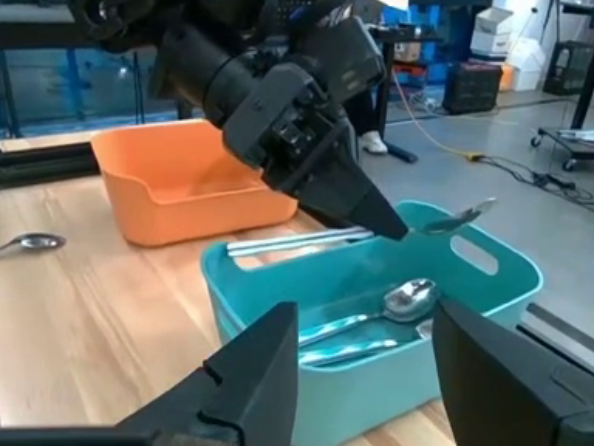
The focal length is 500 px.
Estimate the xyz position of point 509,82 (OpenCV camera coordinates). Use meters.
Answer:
(2.260, -1.485, 5.248)

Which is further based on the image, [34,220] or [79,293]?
[34,220]

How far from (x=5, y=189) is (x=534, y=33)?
18.726 feet

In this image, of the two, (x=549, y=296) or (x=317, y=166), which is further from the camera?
(x=549, y=296)

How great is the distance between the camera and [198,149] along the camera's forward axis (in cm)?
59.5

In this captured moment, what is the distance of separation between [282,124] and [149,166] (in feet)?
1.10

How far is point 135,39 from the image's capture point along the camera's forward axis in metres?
0.34

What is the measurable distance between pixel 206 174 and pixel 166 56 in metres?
0.28

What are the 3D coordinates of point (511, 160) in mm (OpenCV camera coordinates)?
(1465, -427, 3368)

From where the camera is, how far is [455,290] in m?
0.39

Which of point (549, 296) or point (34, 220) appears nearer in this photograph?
point (34, 220)

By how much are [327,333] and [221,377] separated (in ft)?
1.03

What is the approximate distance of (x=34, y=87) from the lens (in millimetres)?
3380

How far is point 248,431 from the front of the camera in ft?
0.20

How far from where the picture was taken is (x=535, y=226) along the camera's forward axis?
8.211 feet

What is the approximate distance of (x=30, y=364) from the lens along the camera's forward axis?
34.3cm

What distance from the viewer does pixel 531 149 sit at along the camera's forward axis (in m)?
3.63
